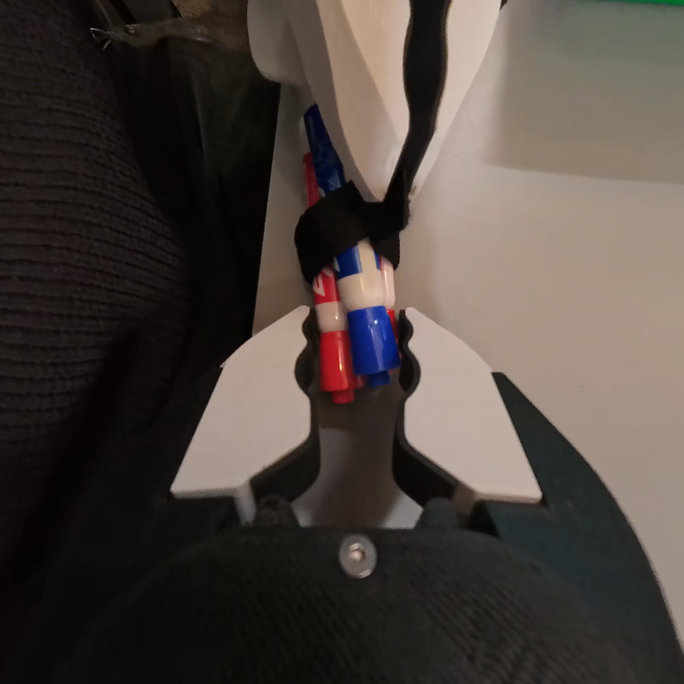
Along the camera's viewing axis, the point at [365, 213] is 10.9 cm out.
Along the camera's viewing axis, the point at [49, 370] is 13.5 cm out.
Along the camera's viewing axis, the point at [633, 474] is 14.5 cm out.
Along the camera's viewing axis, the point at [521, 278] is 14.8 cm out.
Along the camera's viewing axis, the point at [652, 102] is 14.7 cm out.
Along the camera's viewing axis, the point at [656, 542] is 14.4 cm out.
